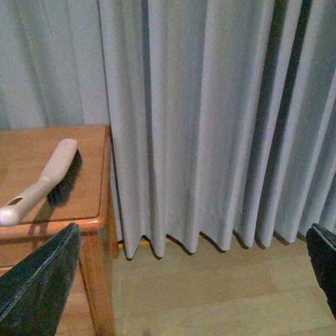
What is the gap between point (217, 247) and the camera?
104.2 cm

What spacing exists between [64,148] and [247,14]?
0.538 meters

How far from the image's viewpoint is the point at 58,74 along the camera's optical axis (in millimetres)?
706

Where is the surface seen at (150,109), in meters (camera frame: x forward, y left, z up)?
(0.747, 0.046, 0.156)

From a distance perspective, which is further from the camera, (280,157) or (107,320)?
(280,157)

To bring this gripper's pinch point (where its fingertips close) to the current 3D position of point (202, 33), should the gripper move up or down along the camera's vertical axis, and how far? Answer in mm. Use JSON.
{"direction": "up", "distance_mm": 348}

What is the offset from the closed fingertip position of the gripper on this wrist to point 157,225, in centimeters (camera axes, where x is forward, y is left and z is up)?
(82.7, 4.2, -16.9)

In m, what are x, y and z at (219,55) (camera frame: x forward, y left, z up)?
(0.711, -0.133, 0.286)

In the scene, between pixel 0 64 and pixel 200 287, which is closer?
pixel 0 64

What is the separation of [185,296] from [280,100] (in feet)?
2.158

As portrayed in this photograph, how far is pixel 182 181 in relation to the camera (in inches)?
36.36

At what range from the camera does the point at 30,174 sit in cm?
54.0

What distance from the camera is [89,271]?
488 millimetres

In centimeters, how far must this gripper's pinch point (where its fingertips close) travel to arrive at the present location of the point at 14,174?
53.8

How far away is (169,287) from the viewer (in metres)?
0.904

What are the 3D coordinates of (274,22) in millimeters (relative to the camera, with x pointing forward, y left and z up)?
(686, -264, 359)

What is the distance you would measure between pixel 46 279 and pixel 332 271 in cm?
8.6

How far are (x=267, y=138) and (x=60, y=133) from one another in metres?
0.570

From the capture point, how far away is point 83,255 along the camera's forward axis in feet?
1.523

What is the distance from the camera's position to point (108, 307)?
55.4 cm

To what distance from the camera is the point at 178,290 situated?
0.891 metres

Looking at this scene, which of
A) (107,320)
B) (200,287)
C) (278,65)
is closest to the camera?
(107,320)

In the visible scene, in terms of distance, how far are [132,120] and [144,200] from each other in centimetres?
28.6

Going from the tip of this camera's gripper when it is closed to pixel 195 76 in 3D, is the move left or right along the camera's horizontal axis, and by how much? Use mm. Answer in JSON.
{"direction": "right", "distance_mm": 65}

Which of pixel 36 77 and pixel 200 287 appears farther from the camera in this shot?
pixel 200 287

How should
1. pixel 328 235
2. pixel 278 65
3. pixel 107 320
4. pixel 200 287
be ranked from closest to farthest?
pixel 328 235 → pixel 107 320 → pixel 278 65 → pixel 200 287

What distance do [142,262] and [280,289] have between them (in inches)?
18.53
